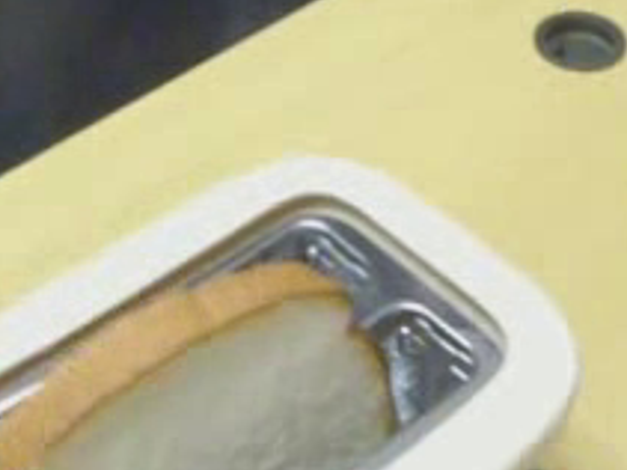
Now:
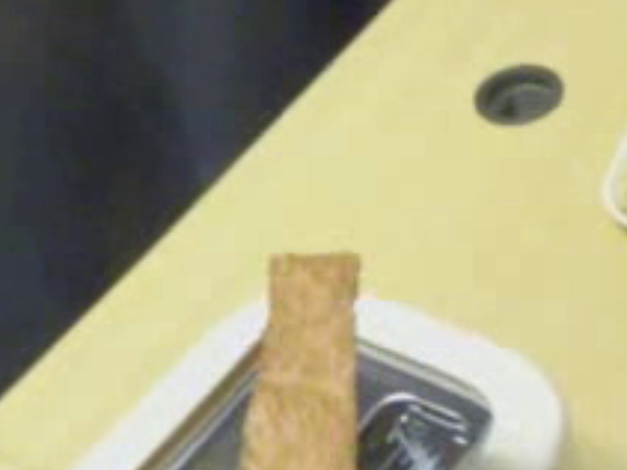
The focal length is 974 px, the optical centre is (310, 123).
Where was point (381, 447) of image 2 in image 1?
[378, 353]
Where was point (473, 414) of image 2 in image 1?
[485, 347]
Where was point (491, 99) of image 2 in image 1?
[551, 37]
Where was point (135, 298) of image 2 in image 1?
[130, 137]
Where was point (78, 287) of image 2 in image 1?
[69, 110]
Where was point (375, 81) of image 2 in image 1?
out of view
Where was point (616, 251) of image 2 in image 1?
out of view
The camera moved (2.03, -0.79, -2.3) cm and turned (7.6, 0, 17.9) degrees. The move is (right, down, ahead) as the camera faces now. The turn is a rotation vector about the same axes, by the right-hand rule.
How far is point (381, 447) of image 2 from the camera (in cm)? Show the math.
Match in image 1: (378, 353)
Lens distortion: too large to triangulate
Estimated depth ≈ 24.8 cm
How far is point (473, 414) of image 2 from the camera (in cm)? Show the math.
Match in image 1: (485, 347)
Lens distortion: too large to triangulate
Estimated depth ≈ 24.5 cm
